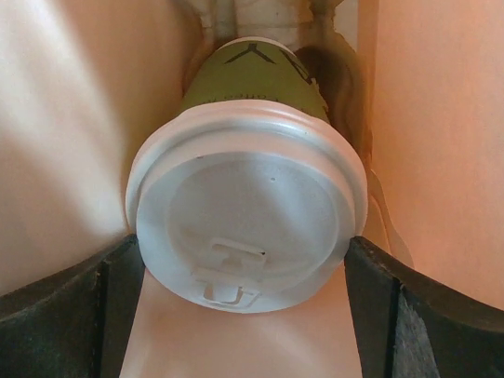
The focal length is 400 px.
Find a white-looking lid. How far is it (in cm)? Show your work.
Pixel: (248, 196)
Opposite edges: (126, 206), (366, 206)
Size in the image = 366 - 126 = 240 px
Physical size ≈ 8.1 cm
Depth = focal length * physical size / size in the image = 400 * 8.1 / 240 = 13.5 cm
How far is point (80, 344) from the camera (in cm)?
9.4
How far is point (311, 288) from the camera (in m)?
0.14
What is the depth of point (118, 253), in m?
0.12
